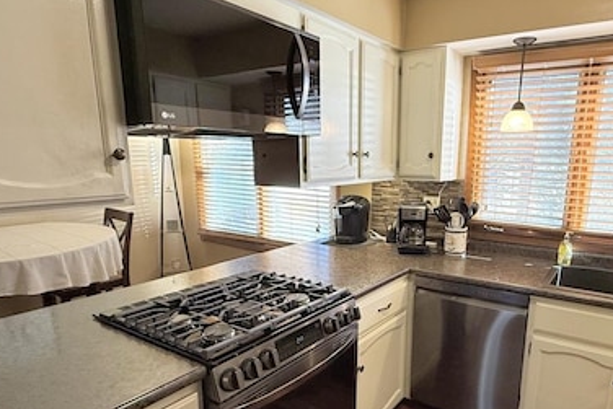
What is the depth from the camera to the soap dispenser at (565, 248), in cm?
223.8
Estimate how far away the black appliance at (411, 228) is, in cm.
247.5
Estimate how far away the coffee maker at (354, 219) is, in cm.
261.7
